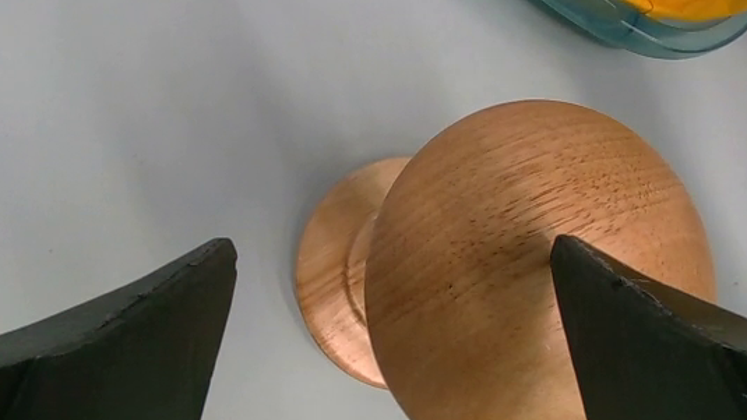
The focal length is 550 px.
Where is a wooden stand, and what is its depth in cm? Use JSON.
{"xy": [451, 321], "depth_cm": 15.5}
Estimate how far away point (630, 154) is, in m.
0.18
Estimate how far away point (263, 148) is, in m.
0.37
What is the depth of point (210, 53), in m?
0.36
